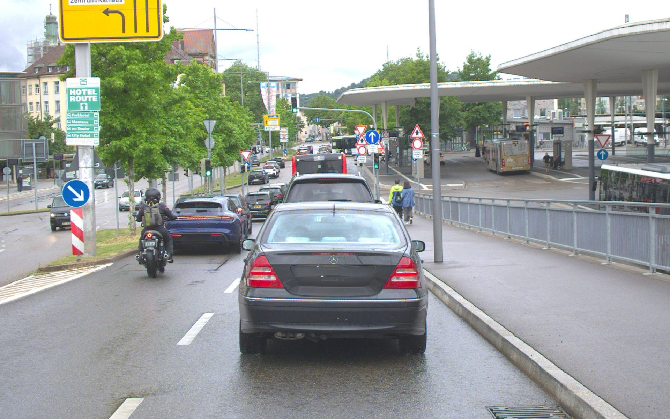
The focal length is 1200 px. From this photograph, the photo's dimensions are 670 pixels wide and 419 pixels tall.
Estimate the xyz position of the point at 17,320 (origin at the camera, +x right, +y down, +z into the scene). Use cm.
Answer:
(-370, 134, 1403)

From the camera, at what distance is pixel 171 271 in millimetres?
22118

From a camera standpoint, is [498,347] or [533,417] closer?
[533,417]

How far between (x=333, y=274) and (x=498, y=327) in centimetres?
271

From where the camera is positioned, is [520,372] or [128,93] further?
[128,93]

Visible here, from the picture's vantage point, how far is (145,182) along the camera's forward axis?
125 feet

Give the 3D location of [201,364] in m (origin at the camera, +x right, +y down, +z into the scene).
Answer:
(-1.15, 1.38, 10.48)

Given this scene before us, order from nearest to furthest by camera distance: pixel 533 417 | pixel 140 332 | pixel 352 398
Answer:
1. pixel 533 417
2. pixel 352 398
3. pixel 140 332

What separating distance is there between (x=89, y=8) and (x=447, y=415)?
20.4 meters

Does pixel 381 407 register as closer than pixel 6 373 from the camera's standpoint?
Yes

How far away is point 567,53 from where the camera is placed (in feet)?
158

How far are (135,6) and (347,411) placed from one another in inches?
782

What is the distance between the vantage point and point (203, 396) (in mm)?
8861

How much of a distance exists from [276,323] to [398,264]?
1.12m

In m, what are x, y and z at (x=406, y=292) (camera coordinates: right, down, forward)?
(0.61, 0.72, 9.92)

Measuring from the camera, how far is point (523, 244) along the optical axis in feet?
86.1

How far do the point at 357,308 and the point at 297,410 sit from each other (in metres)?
1.65

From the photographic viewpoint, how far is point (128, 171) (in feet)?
130

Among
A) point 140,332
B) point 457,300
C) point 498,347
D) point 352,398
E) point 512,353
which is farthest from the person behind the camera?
point 457,300

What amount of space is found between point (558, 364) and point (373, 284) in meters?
1.61

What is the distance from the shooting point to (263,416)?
316 inches

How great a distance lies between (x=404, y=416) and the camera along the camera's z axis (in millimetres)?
8013

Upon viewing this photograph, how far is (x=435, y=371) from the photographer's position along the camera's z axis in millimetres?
10129
